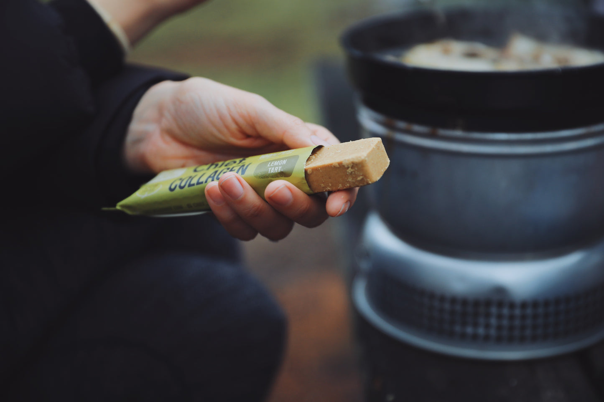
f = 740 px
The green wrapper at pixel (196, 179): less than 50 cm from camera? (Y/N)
Y
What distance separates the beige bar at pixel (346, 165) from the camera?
34.5 cm
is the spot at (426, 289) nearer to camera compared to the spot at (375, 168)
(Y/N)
N
